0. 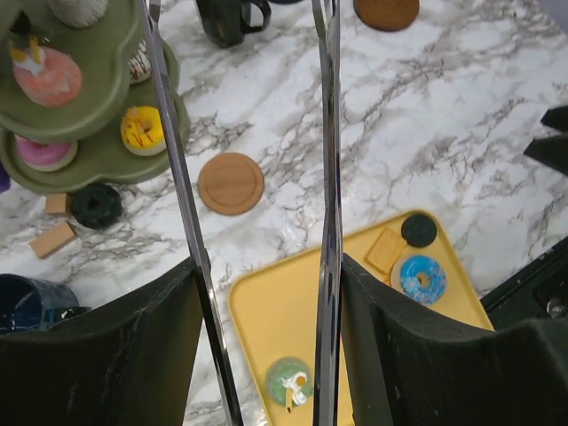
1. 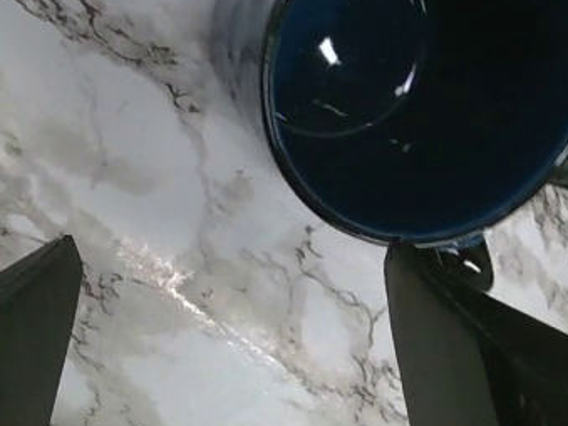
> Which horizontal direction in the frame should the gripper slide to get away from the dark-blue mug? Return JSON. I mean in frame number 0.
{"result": "right"}
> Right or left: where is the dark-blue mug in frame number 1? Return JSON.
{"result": "right"}
